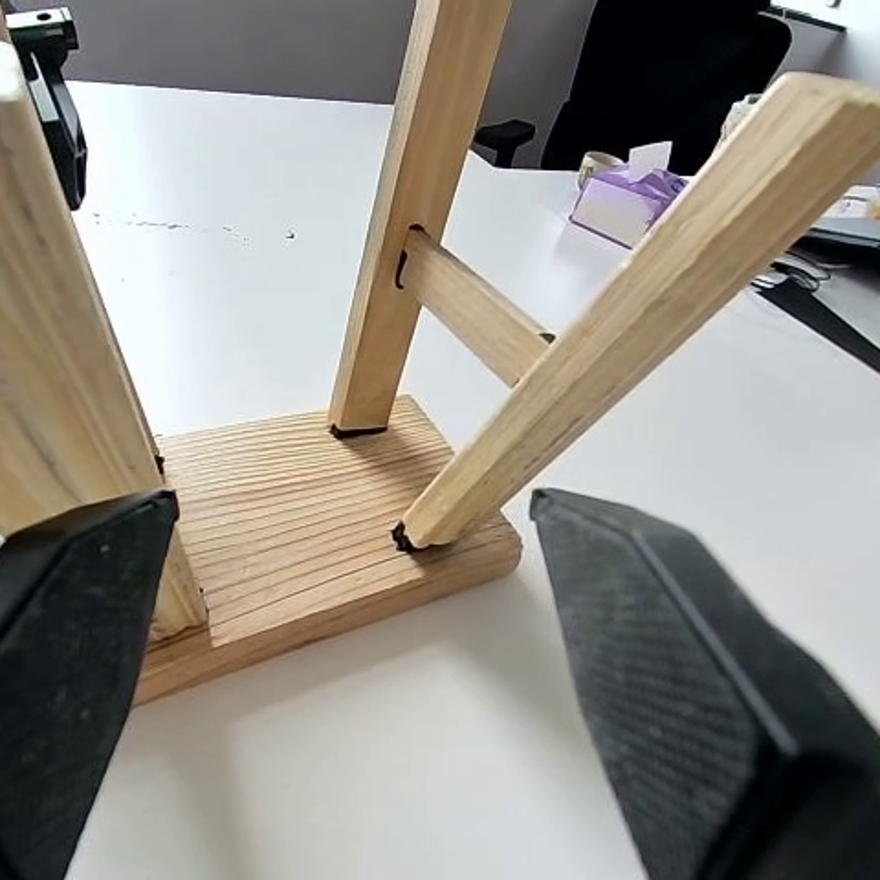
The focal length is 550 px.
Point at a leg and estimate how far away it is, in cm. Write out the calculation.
Position in the image: (424, 147)
Edges: (376, 202), (445, 222)
Apparent span = sqrt((445 - 376)**2 + (222 - 202)**2) = 72 px
Real span ~ 2.9 cm
Depth = focal length * real span / apparent span = 550 * 2.9 / 72 = 22.2 cm
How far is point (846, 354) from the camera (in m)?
0.544
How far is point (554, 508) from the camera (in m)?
0.096
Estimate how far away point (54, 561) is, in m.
0.066
